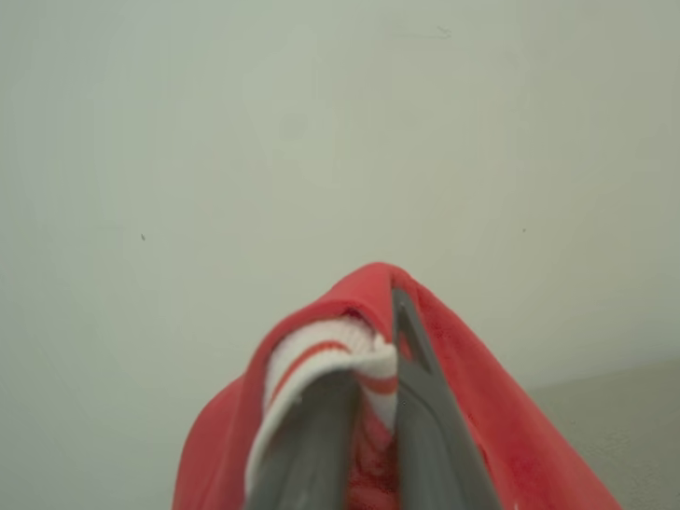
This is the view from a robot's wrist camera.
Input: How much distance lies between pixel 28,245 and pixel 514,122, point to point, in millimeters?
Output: 676 mm
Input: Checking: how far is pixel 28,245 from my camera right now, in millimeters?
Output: 625 mm
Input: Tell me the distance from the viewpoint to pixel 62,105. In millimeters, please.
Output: 607 mm
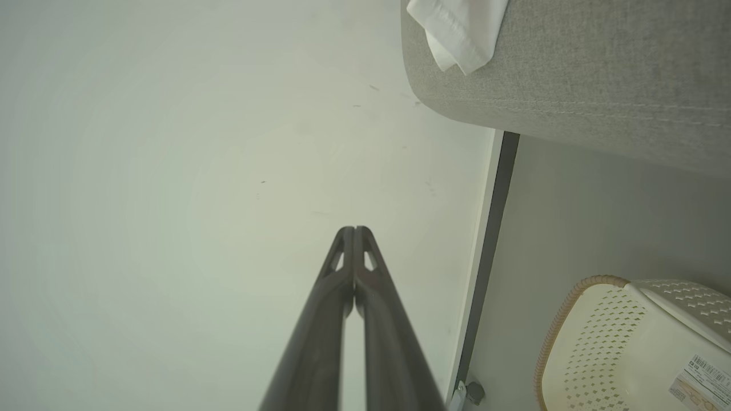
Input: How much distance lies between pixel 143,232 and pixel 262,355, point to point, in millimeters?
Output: 479 mm
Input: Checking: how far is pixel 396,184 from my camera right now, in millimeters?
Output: 647 mm
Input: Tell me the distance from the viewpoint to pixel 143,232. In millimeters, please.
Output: 612 mm
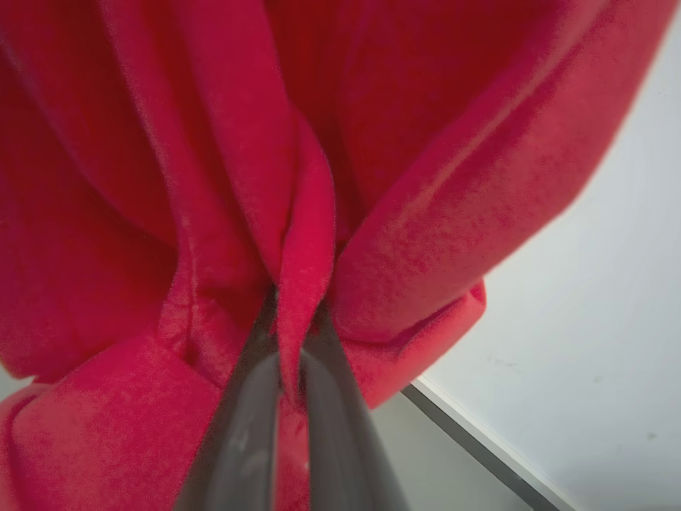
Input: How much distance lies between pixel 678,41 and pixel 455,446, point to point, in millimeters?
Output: 644 mm
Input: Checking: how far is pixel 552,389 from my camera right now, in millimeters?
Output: 521 mm
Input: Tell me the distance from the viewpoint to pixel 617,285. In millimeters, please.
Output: 445 mm
